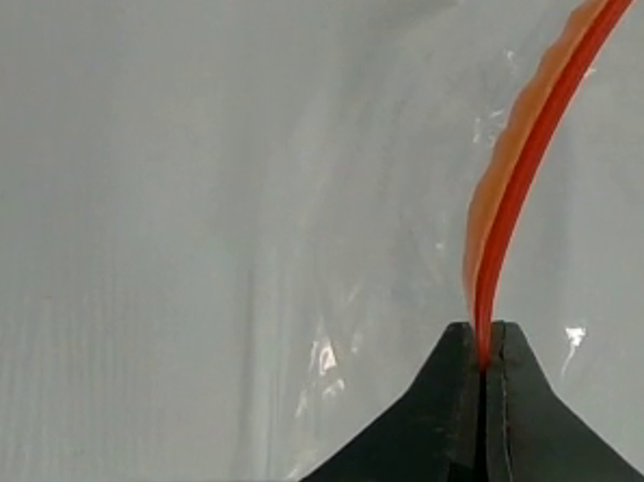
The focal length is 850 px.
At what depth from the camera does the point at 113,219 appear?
0.972 feet

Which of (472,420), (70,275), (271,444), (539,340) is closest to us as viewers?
(472,420)

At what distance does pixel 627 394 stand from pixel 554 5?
17.7 centimetres

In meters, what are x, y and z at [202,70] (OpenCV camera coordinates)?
(-0.041, -0.060, 0.307)

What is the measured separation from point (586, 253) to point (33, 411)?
0.22m

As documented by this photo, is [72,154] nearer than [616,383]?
Yes

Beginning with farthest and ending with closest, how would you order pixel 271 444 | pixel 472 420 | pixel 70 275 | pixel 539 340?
pixel 539 340
pixel 271 444
pixel 70 275
pixel 472 420

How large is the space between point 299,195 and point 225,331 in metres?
0.06

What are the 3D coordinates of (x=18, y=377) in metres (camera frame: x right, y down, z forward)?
(-0.094, 0.043, 0.286)

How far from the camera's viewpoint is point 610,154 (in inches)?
14.25

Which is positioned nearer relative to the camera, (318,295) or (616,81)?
(318,295)

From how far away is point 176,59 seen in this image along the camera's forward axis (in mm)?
304

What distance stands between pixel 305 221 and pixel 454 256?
0.06m

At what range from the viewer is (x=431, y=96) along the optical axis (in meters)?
0.34

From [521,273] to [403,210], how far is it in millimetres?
61

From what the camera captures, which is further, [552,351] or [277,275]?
[552,351]

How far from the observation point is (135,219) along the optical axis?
0.30 metres

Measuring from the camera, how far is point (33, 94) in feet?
0.95

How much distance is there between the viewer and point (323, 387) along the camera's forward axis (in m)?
0.32

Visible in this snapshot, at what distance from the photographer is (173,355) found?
0.988 feet

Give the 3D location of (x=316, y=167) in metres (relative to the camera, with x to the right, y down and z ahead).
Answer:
(-0.001, -0.027, 0.320)

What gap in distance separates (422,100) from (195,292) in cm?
11.5

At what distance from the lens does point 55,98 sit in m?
0.29
